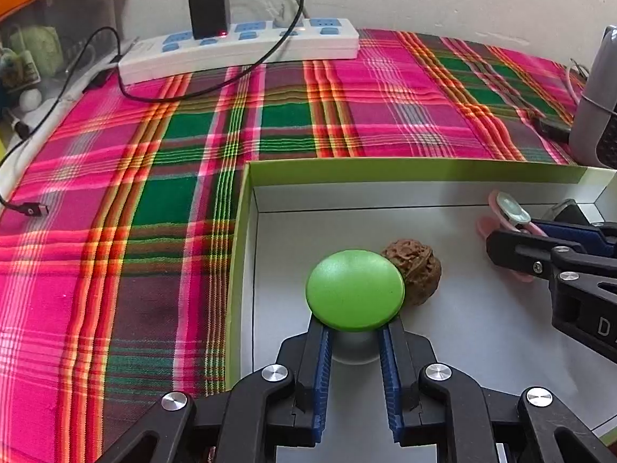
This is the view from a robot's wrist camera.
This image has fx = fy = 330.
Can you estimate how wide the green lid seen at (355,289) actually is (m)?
0.032 m
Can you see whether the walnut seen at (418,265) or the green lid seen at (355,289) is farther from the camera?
the walnut
